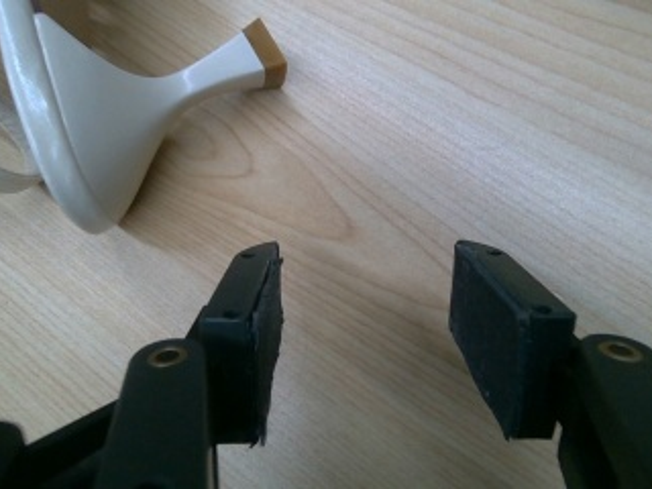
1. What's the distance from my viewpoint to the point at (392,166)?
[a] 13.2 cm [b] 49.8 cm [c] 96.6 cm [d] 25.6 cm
[a]
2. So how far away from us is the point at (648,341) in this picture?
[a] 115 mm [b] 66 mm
[a]
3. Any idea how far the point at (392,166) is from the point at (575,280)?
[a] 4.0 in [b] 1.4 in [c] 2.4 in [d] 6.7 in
[c]
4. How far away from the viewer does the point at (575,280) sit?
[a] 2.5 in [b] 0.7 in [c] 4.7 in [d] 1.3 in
[c]
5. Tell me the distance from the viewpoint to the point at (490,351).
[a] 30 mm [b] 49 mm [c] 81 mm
[c]
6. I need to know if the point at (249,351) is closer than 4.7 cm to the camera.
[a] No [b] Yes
[a]
